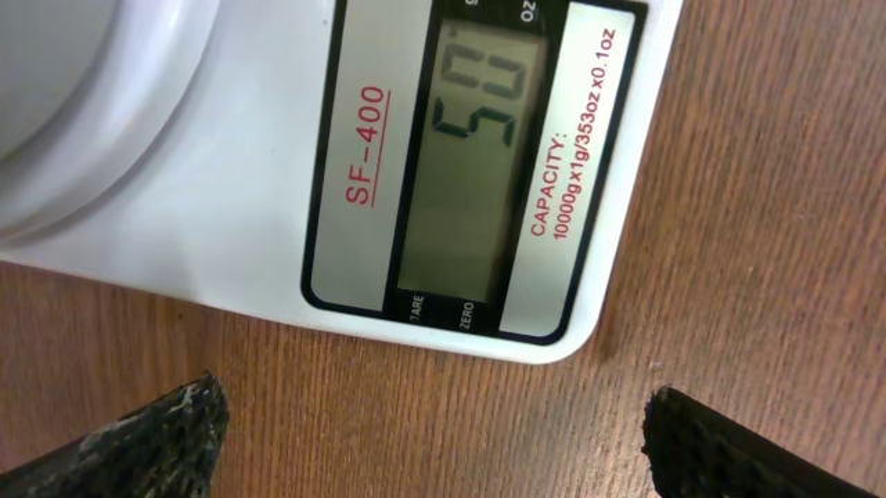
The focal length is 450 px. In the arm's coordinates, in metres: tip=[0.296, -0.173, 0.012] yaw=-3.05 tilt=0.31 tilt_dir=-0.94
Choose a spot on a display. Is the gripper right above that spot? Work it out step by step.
Display: pixel (490, 57)
Spot straight below the gripper: (454, 365)
Error right in the picture ≈ 0.008 m
Error up in the picture ≈ 0.071 m
Picture right, in the arm's axes = (cos(yaw), sin(yaw)) = (cos(-3.05), sin(-3.05)) = (-0.996, -0.091)
Picture up, in the arm's axes = (-sin(yaw), cos(yaw)) = (0.091, -0.996)
Move = error right × picture right + error up × picture up = 0.008 × (-0.996, -0.091) + 0.071 × (0.091, -0.996) = (-0.002, -0.071) m
Target = tip + move = (0.296, -0.173) + (-0.002, -0.071) = (0.294, -0.244) m
Distance to move = √((-0.002)² + (-0.071)²) = 0.071 m
Lined up (within 0.02 m)? 0.071 ≥ 0.02, so no
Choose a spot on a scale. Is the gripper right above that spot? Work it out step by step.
Scale: pixel (337, 166)
Spot straight below the gripper: (454, 365)
Error right in the picture ≈ -0.021 m
Error up in the picture ≈ 0.050 m
Picture right, in the arm's axes = (cos(yaw), sin(yaw)) = (cos(-3.05), sin(-3.05)) = (-0.996, -0.091)
Picture up, in the arm's axes = (-sin(yaw), cos(yaw)) = (0.091, -0.996)
Move = error right × picture right + error up × picture up = -0.021 × (-0.996, -0.091) + 0.050 × (0.091, -0.996) = (0.025, -0.048) m
Target = tip + move = (0.296, -0.173) + (0.025, -0.048) = (0.321, -0.221) m
Distance to move = √(0.025² + (-0.048)²) = 0.054 m
Lined up (within 0.02 m)? 0.054 ≥ 0.02, so no
